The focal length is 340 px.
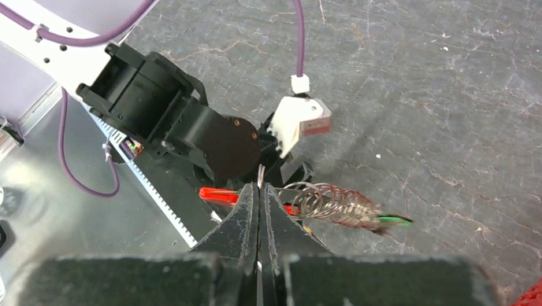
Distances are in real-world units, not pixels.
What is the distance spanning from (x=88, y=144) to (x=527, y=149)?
0.765 metres

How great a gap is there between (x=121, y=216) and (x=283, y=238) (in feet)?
1.968

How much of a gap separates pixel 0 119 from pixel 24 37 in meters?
0.638

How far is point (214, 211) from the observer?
1.819 feet

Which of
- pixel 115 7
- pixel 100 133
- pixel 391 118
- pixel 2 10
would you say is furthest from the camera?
pixel 115 7

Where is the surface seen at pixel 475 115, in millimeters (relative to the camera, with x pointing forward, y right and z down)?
(483, 290, -54)

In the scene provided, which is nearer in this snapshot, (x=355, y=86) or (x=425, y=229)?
(x=425, y=229)

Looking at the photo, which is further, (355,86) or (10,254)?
(10,254)

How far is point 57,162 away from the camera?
716 millimetres

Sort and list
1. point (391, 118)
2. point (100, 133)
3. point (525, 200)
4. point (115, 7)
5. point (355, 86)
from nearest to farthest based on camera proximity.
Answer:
point (525, 200) < point (391, 118) < point (355, 86) < point (100, 133) < point (115, 7)

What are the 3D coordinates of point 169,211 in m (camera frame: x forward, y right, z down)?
(0.584, -0.175, 0.101)

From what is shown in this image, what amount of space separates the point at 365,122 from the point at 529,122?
8.40 inches

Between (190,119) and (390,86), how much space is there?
14.37 inches

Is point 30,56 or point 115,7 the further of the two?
point 115,7

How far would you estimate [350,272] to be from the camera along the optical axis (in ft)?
0.109

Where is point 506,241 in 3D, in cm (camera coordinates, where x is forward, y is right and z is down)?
(42.0, 29.0, 11.0)

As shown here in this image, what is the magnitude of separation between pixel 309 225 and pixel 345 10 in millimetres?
392

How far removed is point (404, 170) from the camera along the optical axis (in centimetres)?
48.8

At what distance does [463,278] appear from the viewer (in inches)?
1.31

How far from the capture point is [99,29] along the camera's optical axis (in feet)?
2.672

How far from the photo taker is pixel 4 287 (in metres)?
0.642

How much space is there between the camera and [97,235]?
61.5cm

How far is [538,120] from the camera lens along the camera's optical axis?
456 millimetres
